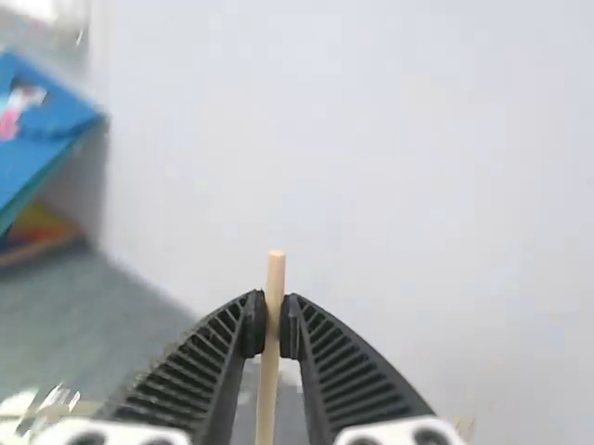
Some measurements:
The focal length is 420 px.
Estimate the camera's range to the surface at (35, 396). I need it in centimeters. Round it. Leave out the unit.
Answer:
38
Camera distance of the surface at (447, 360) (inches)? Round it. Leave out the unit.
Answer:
15
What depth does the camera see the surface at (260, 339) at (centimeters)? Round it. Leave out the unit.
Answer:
12
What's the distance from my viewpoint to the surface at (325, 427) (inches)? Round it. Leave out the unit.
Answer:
3
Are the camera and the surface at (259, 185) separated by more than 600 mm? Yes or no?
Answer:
no
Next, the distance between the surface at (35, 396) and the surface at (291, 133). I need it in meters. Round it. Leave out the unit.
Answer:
0.33
